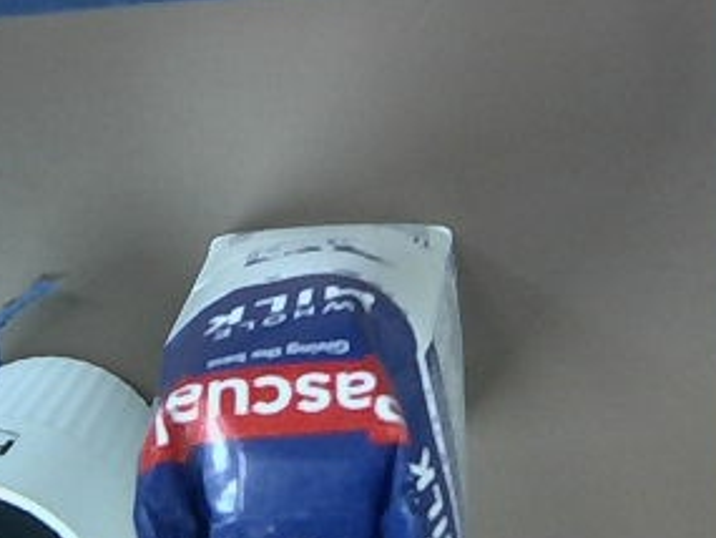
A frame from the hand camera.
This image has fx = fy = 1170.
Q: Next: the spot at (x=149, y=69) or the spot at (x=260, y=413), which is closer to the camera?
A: the spot at (x=260, y=413)
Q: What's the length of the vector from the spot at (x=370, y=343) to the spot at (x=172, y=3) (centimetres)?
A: 17.0 cm
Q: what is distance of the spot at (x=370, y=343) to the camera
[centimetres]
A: 21.7 cm
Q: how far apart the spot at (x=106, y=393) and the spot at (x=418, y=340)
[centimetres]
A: 15.2 cm
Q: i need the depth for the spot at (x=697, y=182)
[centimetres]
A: 35.6 cm
